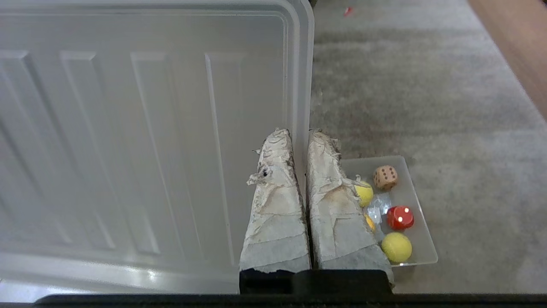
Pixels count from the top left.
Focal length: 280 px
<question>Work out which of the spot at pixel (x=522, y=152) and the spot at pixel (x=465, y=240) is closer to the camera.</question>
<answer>The spot at pixel (x=465, y=240)</answer>
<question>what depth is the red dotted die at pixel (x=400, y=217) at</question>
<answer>About 65.8 centimeters</answer>
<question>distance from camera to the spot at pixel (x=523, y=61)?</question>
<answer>About 99.0 centimeters</answer>
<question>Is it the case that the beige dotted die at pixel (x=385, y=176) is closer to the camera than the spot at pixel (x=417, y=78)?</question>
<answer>Yes</answer>
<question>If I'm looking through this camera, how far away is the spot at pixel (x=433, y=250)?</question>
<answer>About 60.4 centimeters</answer>
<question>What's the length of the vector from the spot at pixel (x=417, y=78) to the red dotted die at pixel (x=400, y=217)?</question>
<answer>About 54.4 centimeters</answer>
